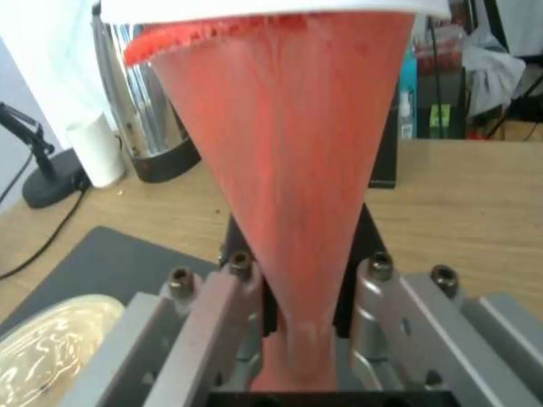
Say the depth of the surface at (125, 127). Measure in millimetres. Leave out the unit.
471
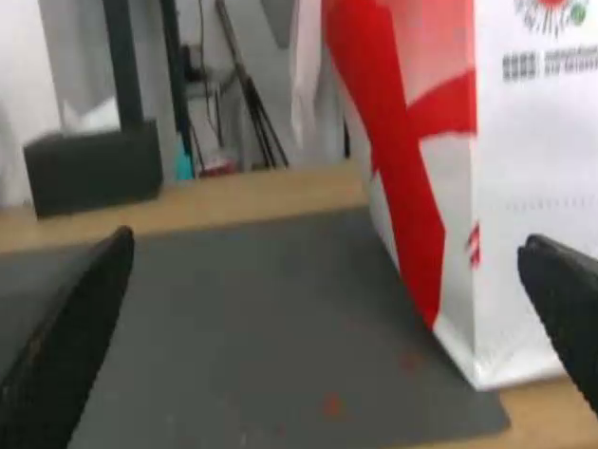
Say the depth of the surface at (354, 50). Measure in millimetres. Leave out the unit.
337
